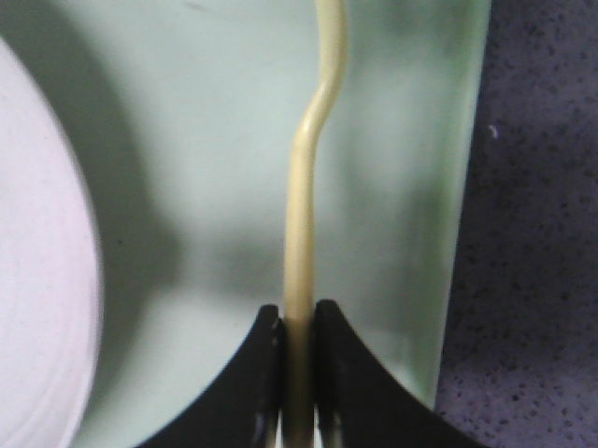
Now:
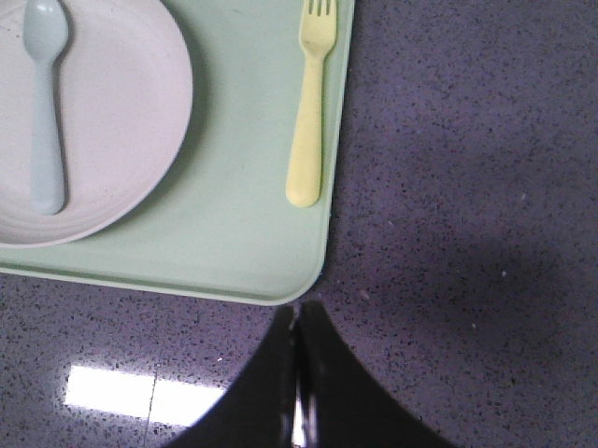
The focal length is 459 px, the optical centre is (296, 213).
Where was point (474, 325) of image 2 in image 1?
out of view
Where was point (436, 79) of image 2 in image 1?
out of view
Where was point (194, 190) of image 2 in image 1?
[146, 420]
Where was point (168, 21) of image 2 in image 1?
[25, 82]
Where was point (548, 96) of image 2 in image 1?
out of view
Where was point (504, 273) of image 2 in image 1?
out of view
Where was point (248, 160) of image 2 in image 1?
hidden
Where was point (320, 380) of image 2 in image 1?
on the gripper
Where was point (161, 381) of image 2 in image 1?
out of view
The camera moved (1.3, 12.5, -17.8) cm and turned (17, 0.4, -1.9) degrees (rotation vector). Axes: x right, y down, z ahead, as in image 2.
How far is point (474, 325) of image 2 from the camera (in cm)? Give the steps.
Match in image 1: out of view, so can't triangulate
Depth ≈ 28.1 cm
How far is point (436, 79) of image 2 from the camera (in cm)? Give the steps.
Match in image 1: out of view, so can't triangulate
Depth ≈ 31.2 cm
